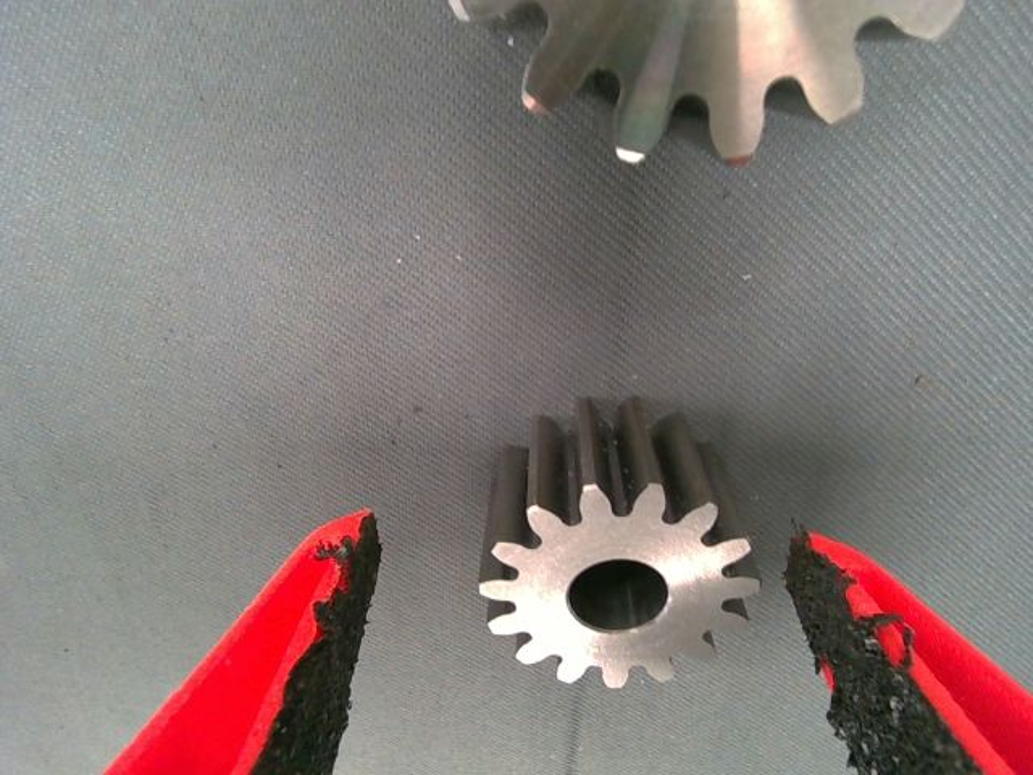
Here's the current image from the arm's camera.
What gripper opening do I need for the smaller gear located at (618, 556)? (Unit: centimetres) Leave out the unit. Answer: 4.0
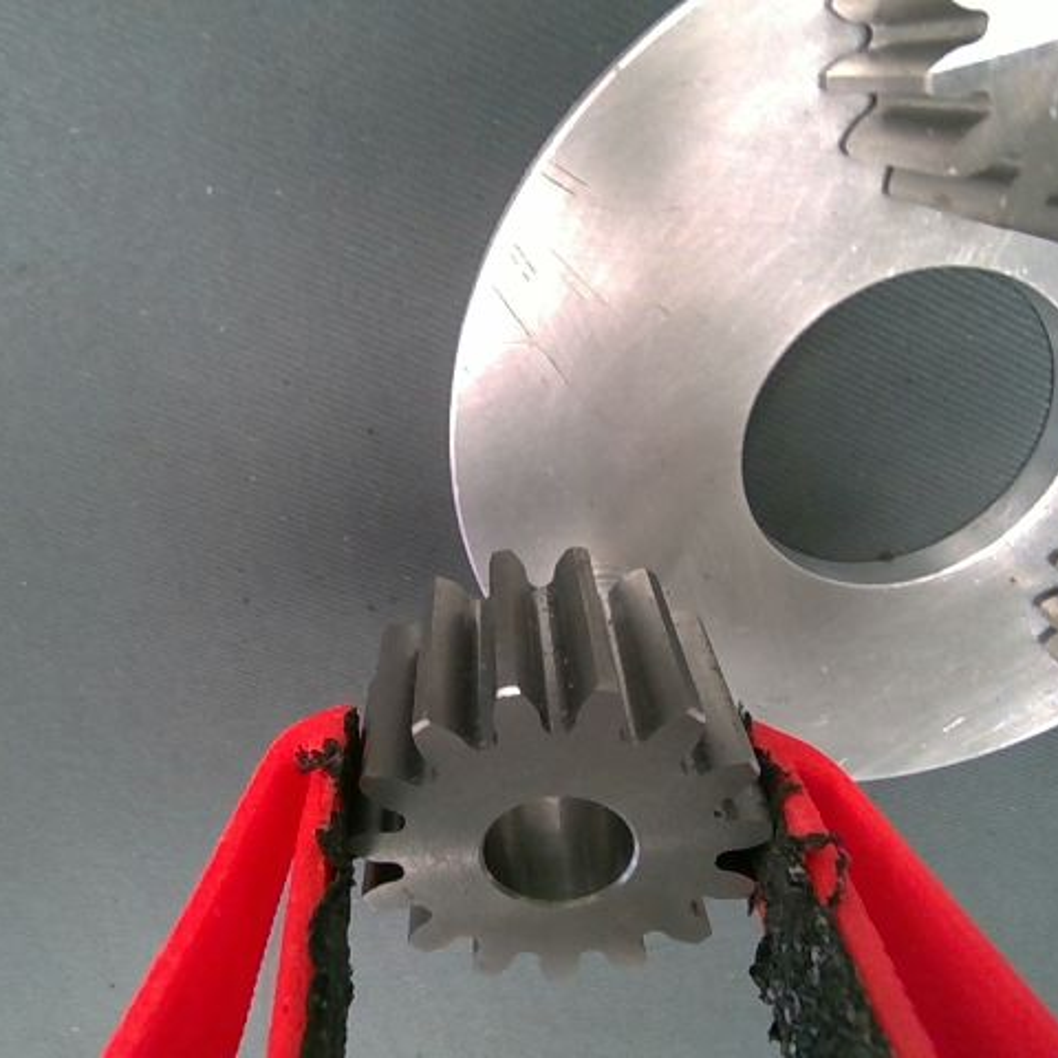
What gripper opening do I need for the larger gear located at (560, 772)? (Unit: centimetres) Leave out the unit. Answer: 3.7
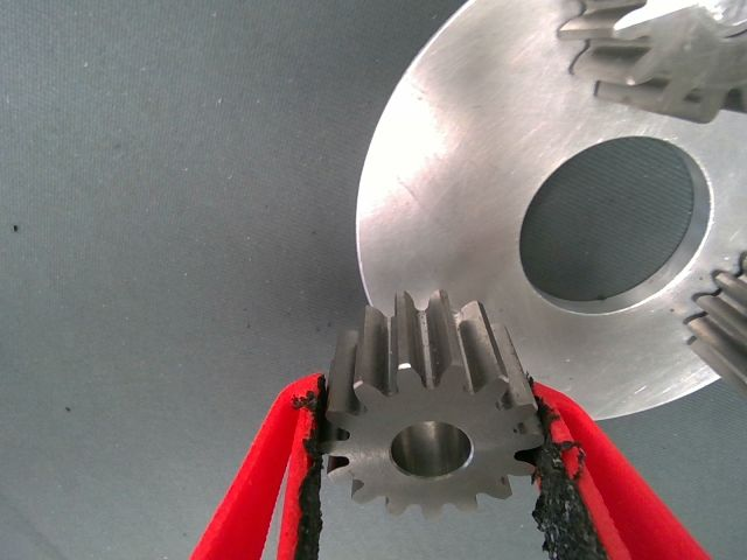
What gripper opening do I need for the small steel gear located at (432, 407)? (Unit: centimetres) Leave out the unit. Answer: 3.6
